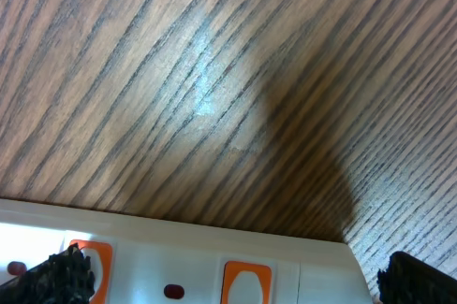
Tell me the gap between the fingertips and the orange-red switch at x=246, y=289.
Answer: About 0.4 in from the orange-red switch at x=246, y=289.
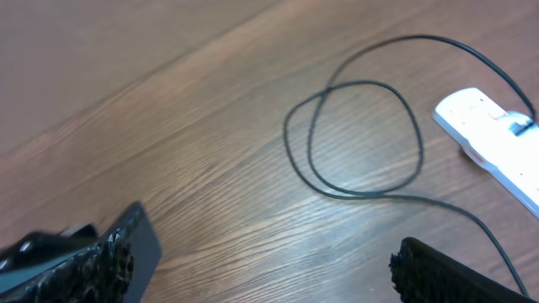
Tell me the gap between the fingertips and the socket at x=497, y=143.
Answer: About 13.6 in from the socket at x=497, y=143.
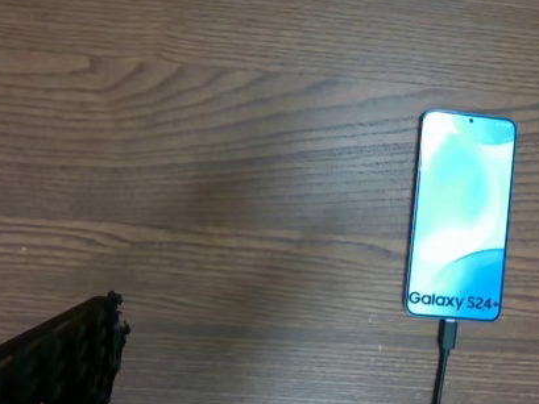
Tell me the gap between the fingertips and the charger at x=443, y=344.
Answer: About 10.5 in from the charger at x=443, y=344.
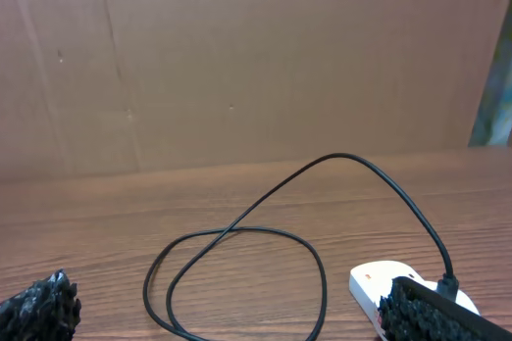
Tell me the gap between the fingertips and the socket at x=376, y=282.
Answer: About 9.8 in from the socket at x=376, y=282.
